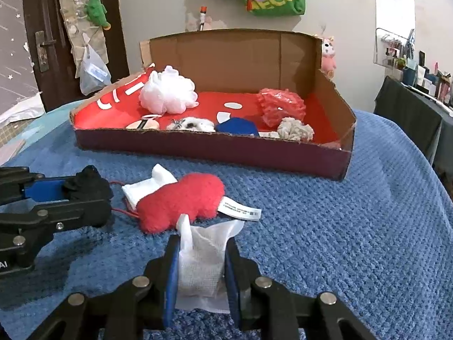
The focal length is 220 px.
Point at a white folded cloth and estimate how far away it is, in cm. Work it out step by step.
Pixel: (147, 185)
Edge pixels: (126, 199), (168, 171)
Apparent size = √((168 − 126)² + (199 − 171)²) = 50 px
Real size ≈ 4.5 cm
Depth = focal length × real size ÷ apparent size = 220 × 4.5 ÷ 50 = 19.8 cm
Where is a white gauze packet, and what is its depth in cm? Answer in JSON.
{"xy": [202, 263], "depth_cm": 10.8}
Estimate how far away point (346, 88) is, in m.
0.99
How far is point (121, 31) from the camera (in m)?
1.26
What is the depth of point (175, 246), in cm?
10.1
